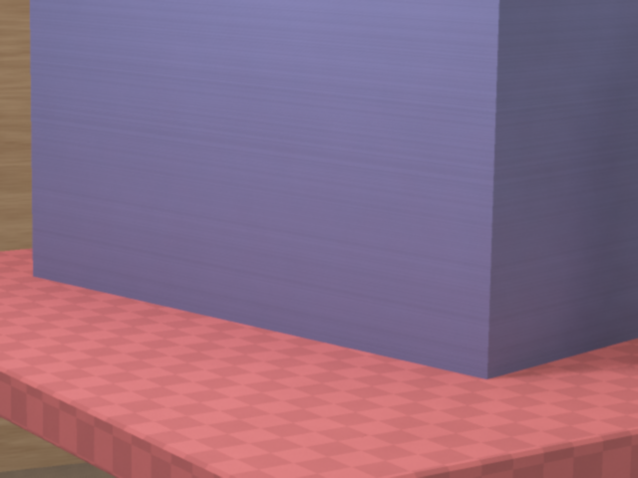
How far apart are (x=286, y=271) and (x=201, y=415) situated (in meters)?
0.198

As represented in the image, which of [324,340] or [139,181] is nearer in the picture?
[324,340]

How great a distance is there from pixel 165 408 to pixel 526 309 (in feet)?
0.727

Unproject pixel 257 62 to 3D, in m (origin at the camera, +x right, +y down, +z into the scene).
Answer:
(-0.037, -0.107, 1.151)

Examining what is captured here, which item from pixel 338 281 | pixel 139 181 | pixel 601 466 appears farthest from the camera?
pixel 139 181

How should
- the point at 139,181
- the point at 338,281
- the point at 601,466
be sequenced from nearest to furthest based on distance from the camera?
the point at 601,466 → the point at 338,281 → the point at 139,181

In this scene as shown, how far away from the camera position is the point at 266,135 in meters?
1.154

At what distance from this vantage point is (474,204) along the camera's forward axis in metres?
1.050

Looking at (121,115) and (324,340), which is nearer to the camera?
(324,340)

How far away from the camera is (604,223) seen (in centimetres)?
112.3

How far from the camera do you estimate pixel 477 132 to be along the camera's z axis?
1.043 meters

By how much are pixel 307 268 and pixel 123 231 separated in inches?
6.57

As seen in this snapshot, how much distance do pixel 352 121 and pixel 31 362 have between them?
0.755ft

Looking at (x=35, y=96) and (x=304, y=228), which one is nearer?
(x=304, y=228)

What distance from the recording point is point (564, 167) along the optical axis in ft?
3.563

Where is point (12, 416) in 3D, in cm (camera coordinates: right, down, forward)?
(-17.0, 9.9, 106.0)

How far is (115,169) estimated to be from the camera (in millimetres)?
1253

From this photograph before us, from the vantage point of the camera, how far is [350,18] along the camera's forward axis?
1.096 meters

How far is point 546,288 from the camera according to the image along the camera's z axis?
3.571 ft

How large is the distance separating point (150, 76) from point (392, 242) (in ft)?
0.729

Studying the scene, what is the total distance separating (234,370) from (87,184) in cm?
25.7

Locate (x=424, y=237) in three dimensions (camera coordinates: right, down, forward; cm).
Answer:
(5.9, -0.1, 107.7)

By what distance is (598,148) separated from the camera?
1108 millimetres
